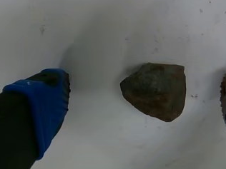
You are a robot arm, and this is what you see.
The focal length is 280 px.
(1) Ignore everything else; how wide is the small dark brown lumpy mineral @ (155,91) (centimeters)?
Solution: 2.5 cm.
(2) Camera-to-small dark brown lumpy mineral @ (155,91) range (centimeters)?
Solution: 9.8 cm.
